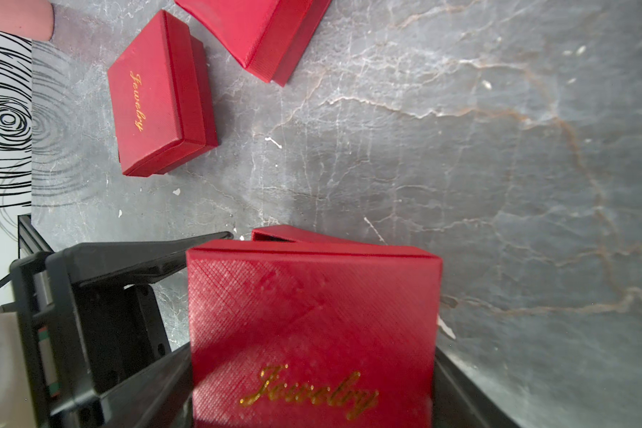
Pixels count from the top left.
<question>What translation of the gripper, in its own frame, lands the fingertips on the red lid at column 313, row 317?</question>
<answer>0.001 m right, 0.026 m up and 0.007 m back</answer>
